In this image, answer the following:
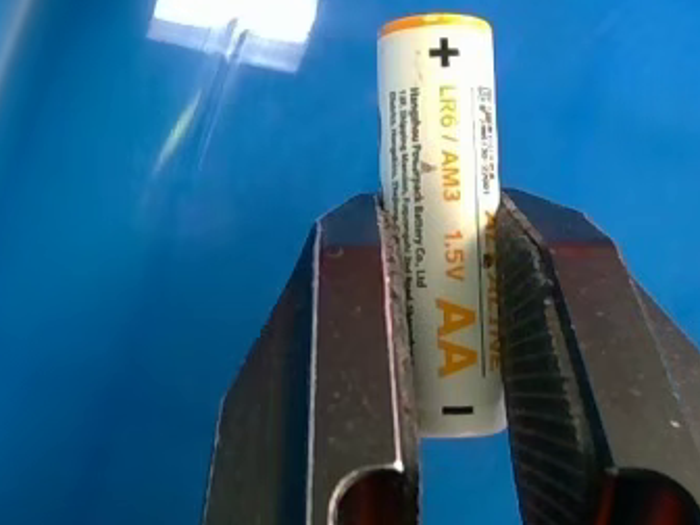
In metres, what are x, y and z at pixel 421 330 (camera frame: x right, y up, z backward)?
(0.008, -0.007, -0.092)

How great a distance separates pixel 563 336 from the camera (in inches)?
2.86

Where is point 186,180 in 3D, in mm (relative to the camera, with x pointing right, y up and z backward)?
(-23, 12, -116)

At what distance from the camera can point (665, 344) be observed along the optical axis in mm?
72

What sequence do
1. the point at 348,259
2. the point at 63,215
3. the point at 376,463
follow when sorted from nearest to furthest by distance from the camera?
1. the point at 376,463
2. the point at 348,259
3. the point at 63,215

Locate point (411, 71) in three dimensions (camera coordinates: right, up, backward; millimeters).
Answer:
(7, 22, -92)

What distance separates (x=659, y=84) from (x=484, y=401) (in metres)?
0.062

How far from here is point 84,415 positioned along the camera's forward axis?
0.110m

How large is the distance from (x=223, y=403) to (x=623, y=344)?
0.111 feet

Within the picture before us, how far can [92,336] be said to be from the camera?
0.365 ft

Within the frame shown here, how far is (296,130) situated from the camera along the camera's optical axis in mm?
117

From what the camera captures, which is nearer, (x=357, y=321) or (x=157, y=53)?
(x=357, y=321)

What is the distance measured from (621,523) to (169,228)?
7.2 centimetres

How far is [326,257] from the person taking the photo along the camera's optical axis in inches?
3.23

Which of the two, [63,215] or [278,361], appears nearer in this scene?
[278,361]

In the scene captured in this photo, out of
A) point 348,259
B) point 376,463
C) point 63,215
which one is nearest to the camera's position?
point 376,463

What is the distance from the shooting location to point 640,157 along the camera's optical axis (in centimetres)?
12.2

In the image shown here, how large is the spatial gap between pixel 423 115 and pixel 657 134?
0.159 feet

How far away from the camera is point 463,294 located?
93 millimetres

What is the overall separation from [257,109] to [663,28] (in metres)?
0.064

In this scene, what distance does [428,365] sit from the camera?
0.299 feet

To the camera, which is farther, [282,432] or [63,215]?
[63,215]
